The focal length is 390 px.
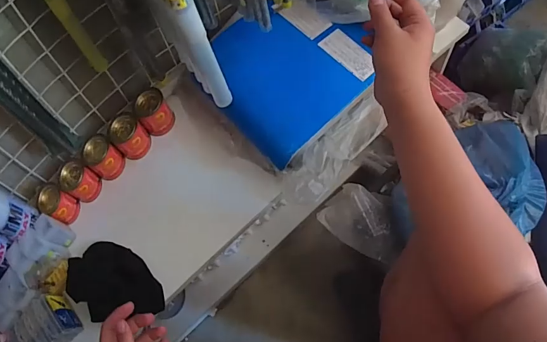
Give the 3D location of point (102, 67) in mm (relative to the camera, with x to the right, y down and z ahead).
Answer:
(-244, -140, 495)

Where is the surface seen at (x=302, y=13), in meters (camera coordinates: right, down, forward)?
(0.040, -0.264, 0.619)

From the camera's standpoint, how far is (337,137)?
1.950ft

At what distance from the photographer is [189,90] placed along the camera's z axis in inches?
26.68

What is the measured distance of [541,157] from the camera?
0.65 meters

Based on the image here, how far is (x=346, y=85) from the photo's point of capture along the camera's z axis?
581 mm

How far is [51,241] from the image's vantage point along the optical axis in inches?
21.58

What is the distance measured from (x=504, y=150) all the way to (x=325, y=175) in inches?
13.56

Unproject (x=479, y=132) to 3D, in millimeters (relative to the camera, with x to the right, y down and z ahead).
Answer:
(395, -78, 678)

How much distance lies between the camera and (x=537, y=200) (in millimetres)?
594

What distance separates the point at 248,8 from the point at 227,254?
1.759ft

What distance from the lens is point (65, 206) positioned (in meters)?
0.59

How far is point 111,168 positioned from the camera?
61.6cm

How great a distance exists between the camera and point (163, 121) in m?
0.63
